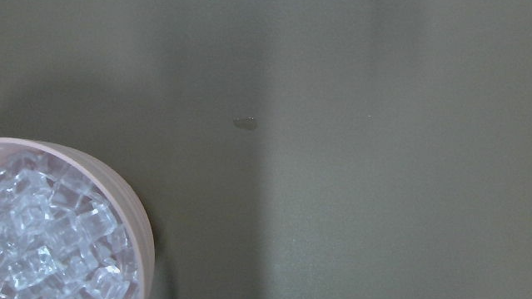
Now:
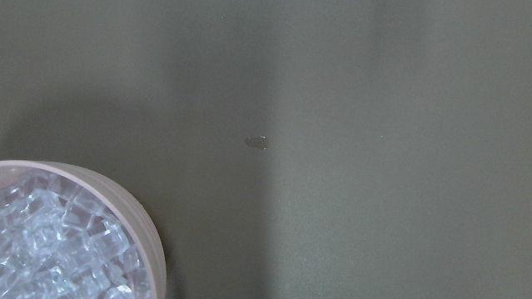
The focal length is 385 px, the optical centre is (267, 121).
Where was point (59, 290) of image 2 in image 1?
[47, 270]
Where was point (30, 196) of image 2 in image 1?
[17, 177]
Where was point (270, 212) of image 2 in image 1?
[259, 194]
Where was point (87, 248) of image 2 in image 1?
[74, 228]
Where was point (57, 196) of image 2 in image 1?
[45, 176]
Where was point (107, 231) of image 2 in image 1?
[95, 211]
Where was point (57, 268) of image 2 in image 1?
[44, 248]
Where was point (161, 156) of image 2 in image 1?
[150, 138]
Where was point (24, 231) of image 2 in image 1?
[12, 212]
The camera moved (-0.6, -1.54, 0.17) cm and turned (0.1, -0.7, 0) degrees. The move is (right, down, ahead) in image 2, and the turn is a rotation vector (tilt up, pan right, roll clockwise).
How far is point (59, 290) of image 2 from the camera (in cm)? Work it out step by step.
Same point in image 1: (47, 270)
Lens distortion: small
With the camera's turn undone = (47, 270) rotated by (-0.1, 0.7, 0) degrees = (53, 270)
Parallax in y = 270 − 290 = -20 px
Pixels from centre = 270 − 121 = 149 px
Depth = (focal length × move down − pixels from centre × move ahead) ÷ parallax = (385 × (-1.54) − 149 × 0.17) ÷ (-20) = (-592.9 − 25.33) ÷ (-20) = -618.23 ÷ (-20) = 30.9 cm
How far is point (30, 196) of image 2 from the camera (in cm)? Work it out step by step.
Same point in image 1: (17, 177)
Lens distortion: small
With the camera's turn undone = (17, 177) rotated by (-0.1, 0.7, 0) degrees = (24, 177)
Parallax in y = 177 − 196 = -19 px
Pixels from centre = 177 − 121 = 56 px
Depth = (focal length × move down − pixels from centre × move ahead) ÷ parallax = (385 × (-1.54) − 56 × 0.17) ÷ (-19) = (-592.9 − 9.52) ÷ (-19) = -602.42 ÷ (-19) = 31.7 cm
